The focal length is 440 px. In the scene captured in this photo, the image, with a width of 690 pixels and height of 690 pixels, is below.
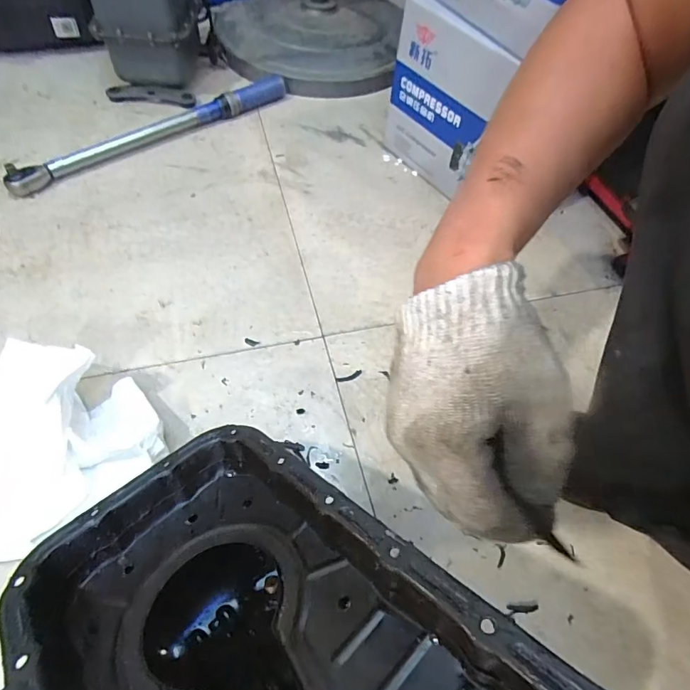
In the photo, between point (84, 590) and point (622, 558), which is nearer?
point (84, 590)

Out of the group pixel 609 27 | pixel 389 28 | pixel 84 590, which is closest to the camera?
pixel 609 27

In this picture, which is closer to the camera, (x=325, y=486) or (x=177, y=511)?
(x=325, y=486)

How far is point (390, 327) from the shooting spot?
590 mm

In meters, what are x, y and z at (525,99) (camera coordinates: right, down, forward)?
(0.109, -0.148, 0.279)

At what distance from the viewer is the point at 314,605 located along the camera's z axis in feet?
0.862

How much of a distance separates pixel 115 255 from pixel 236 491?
1.420 ft

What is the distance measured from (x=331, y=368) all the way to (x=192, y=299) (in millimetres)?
212

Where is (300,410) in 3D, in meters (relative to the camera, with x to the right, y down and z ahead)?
(-0.053, 0.079, 0.515)

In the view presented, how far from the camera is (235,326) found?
1.879ft

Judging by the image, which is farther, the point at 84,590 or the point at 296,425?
the point at 296,425

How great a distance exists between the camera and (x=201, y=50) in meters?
0.924

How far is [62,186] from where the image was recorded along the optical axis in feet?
2.254

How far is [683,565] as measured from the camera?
1.448ft

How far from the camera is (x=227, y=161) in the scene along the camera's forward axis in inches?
29.67

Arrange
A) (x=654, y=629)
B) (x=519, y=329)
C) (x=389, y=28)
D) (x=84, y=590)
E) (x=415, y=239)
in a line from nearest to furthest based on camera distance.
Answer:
(x=519, y=329) → (x=84, y=590) → (x=654, y=629) → (x=415, y=239) → (x=389, y=28)

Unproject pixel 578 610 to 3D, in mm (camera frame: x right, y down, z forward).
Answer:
(228, 260, 414)

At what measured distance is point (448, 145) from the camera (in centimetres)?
69.7

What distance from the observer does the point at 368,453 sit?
1.608 feet

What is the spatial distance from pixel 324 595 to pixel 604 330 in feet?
1.742

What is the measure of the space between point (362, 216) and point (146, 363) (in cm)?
38.9

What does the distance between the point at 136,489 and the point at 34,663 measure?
0.123 metres

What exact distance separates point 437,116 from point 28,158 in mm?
652
